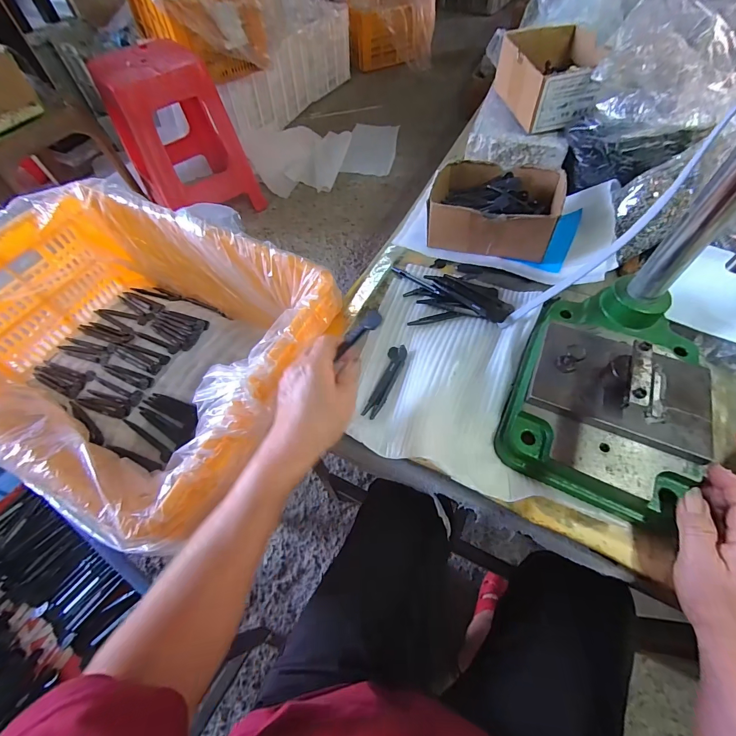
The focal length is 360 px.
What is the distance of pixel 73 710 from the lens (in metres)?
0.192

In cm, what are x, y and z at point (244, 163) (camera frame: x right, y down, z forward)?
(-42.2, -69.9, 123.6)

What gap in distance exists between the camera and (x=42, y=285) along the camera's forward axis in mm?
559

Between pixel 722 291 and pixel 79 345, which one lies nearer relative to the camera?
pixel 722 291

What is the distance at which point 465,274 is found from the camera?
480 millimetres

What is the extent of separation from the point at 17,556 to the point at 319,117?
1.911m

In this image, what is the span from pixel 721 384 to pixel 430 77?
2.161m

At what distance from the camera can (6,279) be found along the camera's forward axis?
0.517 metres

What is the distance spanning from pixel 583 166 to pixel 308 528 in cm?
84.8

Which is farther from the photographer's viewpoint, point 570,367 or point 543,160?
point 543,160

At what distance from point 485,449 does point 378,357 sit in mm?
155

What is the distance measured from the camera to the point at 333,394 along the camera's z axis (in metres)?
0.296

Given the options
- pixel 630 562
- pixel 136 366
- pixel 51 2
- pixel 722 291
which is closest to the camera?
pixel 630 562

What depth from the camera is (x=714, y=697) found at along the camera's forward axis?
0.819 feet

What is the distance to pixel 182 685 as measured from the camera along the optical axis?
229 millimetres

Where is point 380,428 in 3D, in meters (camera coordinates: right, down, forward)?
(0.013, 0.062, 0.370)

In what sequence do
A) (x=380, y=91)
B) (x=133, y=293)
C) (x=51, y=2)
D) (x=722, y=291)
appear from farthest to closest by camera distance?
(x=380, y=91)
(x=51, y=2)
(x=133, y=293)
(x=722, y=291)

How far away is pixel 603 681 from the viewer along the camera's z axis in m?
0.343

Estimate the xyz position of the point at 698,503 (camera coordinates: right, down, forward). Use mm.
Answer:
(260, 106, 284)

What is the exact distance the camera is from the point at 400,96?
1830mm

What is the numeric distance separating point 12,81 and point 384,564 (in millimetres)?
1700

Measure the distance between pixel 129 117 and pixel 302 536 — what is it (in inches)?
46.09

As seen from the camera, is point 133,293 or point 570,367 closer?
point 570,367
